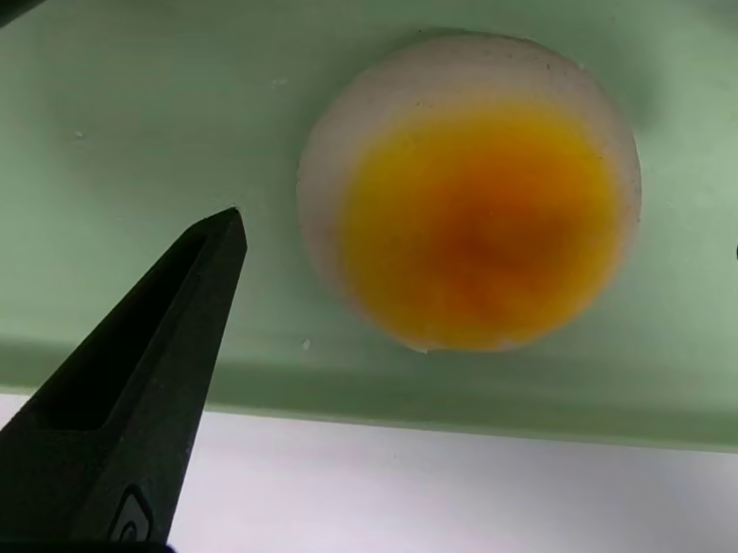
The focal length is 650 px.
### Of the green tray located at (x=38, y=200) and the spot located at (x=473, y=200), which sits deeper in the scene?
The green tray.

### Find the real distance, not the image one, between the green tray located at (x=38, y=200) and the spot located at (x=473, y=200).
Approx. 10.1 cm.

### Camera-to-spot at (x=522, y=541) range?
Approx. 20.9 cm.

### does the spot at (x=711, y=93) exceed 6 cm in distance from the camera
Yep.

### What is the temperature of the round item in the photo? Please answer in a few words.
Cannot be determined from the photo.

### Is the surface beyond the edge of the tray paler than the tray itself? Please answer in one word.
Yes

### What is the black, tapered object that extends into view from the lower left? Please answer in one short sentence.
It appears to be a finger of the gripper.

